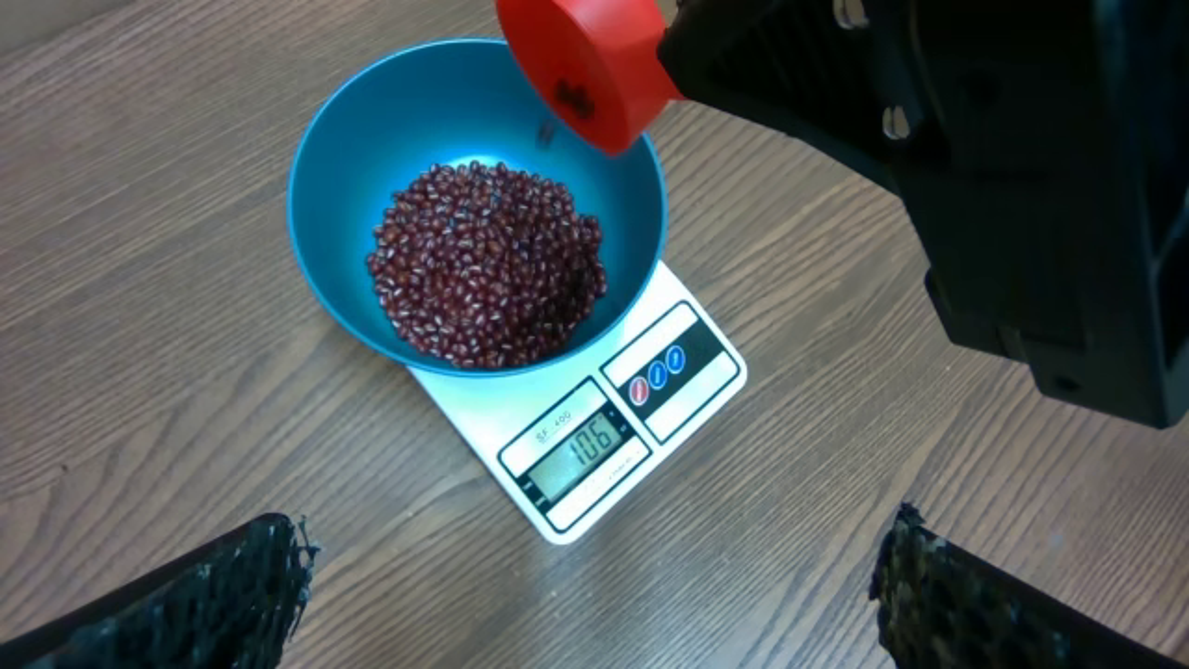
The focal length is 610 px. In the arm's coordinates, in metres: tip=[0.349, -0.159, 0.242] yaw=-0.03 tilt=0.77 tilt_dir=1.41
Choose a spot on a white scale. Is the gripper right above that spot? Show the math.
White scale: at (571, 428)
Spot straight below the gripper: (536, 535)
Gap right in the image ≈ 0.016 m
Gap up in the image ≈ 0.056 m
Image right, in the arm's axes = (cos(yaw), sin(yaw)) = (cos(-0.03), sin(-0.03)) = (1.000, -0.030)
Image up, in the arm's axes = (-sin(yaw), cos(yaw)) = (0.030, 1.000)
Move = gap right × image right + gap up × image up = 0.016 × (1.000, -0.030) + 0.056 × (0.030, 1.000) = (0.018, 0.056) m
New position = tip + move = (0.349, -0.159) + (0.018, 0.056) = (0.367, -0.103) m
Distance to move = √(0.018² + 0.056²) = 0.059 m
Lined up (within 0.02 m)? 0.059 ≥ 0.02, so no
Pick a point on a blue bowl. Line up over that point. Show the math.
Blue bowl: at (443, 104)
Spot straight below the gripper: (536, 535)
Gap right in the image ≈ -0.060 m
Gap up in the image ≈ 0.215 m
Image right, in the arm's axes = (cos(yaw), sin(yaw)) = (cos(-0.03), sin(-0.03)) = (1.000, -0.030)
Image up, in the arm's axes = (-sin(yaw), cos(yaw)) = (0.030, 1.000)
Move = gap right × image right + gap up × image up = -0.060 × (1.000, -0.030) + 0.215 × (0.030, 1.000) = (-0.054, 0.217) m
New position = tip + move = (0.349, -0.159) + (-0.054, 0.217) = (0.295, 0.058) m
Distance to move = √((-0.054)² + 0.217²) = 0.224 m
Lined up to begin with (within 0.02 m)? 0.224 ≥ 0.02, so no
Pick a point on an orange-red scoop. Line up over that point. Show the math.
Orange-red scoop: at (584, 43)
Spot straight below the gripper: (536, 535)
Gap right in the image ≈ 0.001 m
Gap up in the image ≈ 0.134 m
Image right, in the arm's axes = (cos(yaw), sin(yaw)) = (cos(-0.03), sin(-0.03)) = (1.000, -0.030)
Image up, in the arm's axes = (-sin(yaw), cos(yaw)) = (0.030, 1.000)
Move = gap right × image right + gap up × image up = 0.001 × (1.000, -0.030) + 0.134 × (0.030, 1.000) = (0.005, 0.134) m
New position = tip + move = (0.349, -0.159) + (0.005, 0.134) = (0.354, -0.025) m
Distance to move = √(0.005² + 0.134²) = 0.134 m
Lined up to begin with (within 0.02 m)? 0.134 ≥ 0.02, so no
